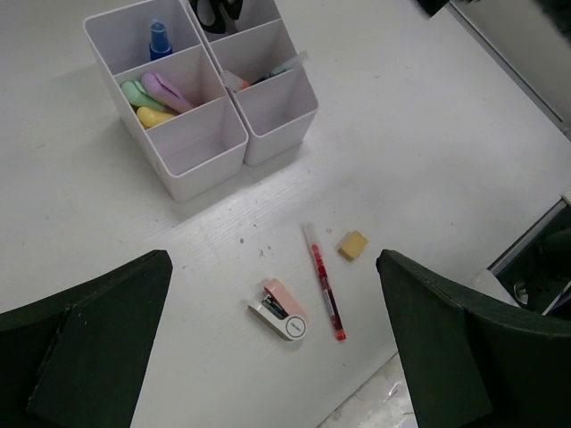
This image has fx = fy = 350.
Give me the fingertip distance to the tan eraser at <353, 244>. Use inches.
11.2 inches.
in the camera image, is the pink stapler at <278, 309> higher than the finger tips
No.
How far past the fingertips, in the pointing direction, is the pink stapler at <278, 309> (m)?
0.076 metres.
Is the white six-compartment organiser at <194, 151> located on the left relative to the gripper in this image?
Yes.
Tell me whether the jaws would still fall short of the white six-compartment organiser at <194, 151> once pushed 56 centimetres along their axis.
No.
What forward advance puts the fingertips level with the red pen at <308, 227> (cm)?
17.9 centimetres.
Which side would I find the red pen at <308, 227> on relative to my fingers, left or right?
Right.
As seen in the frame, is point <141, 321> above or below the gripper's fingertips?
Below.
